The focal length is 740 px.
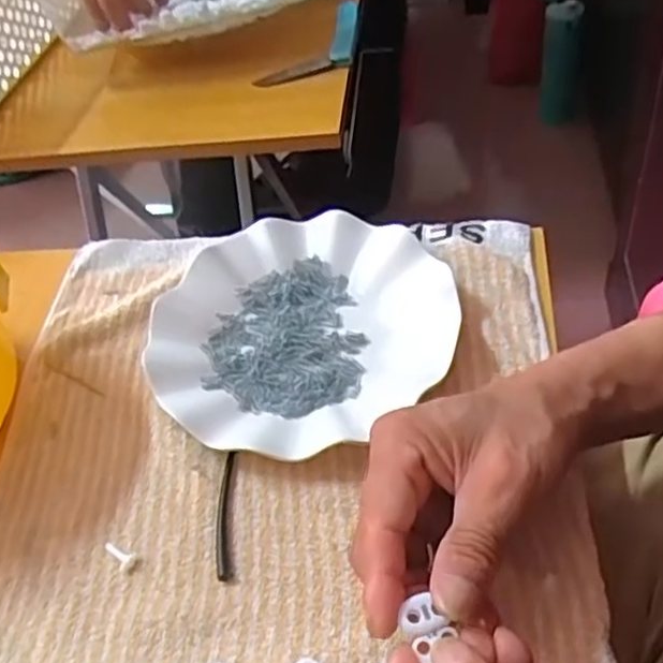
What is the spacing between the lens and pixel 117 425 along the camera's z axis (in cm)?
43.6

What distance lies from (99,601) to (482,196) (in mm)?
1203

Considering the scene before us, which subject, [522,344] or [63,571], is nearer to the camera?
[63,571]

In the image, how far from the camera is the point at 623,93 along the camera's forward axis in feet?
3.966

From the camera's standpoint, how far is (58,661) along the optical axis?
1.124ft

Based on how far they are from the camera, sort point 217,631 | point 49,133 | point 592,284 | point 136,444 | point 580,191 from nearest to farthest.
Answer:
point 217,631 → point 136,444 → point 49,133 → point 592,284 → point 580,191

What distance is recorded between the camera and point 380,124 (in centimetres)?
144.7

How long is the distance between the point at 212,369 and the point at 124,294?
0.112 metres

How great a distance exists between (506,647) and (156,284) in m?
0.335

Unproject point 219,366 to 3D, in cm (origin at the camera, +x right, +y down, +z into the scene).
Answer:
(-6.8, 2.1, 44.2)

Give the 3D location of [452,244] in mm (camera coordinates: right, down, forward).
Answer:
(80, -57, 494)

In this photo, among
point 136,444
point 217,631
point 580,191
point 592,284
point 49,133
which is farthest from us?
point 580,191

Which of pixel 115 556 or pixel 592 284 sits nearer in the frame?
pixel 115 556

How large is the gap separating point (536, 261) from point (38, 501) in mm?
337

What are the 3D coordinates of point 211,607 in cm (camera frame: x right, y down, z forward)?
(-5.8, 13.4, 34.7)

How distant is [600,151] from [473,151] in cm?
21.7

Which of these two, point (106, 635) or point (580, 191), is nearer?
point (106, 635)

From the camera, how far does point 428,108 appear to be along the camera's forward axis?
4.854ft

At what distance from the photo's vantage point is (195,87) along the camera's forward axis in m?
0.698

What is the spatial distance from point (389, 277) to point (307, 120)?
0.917ft

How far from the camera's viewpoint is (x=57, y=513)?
1.298 feet

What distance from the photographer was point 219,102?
68.6cm

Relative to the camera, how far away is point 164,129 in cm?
69.2
